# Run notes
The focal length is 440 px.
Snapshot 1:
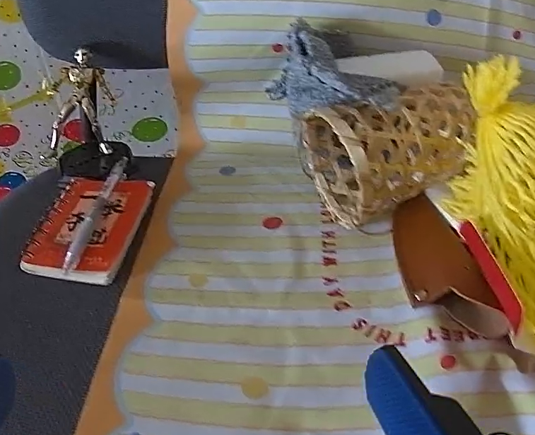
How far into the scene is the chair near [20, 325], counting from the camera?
Estimated at 25.4 centimetres.
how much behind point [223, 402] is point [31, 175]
Approximately 39.4 centimetres.
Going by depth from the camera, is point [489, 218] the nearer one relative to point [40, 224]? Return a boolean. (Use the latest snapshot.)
true
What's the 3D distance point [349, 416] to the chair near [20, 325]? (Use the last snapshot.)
Straight line: 21.8 centimetres.
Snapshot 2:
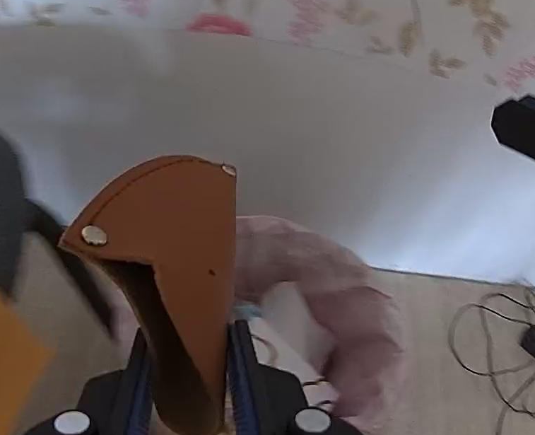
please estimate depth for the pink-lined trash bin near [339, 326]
Depth: 49.9 centimetres.
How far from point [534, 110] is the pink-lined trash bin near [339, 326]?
About 40.0 centimetres apart.
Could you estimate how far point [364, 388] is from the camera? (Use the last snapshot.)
The depth is 41.1 centimetres.
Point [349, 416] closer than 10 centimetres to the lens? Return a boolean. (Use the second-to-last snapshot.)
false
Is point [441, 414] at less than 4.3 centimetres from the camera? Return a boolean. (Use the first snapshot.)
false
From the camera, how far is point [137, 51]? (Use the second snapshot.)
49.6 centimetres, roughly.
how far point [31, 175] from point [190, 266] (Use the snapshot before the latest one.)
Around 46.0 centimetres.
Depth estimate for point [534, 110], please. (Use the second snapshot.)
Approximately 13.4 centimetres.
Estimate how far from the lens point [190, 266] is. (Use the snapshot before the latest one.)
Looks like 30.5 centimetres.
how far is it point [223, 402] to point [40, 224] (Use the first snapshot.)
Roughly 20.8 centimetres.
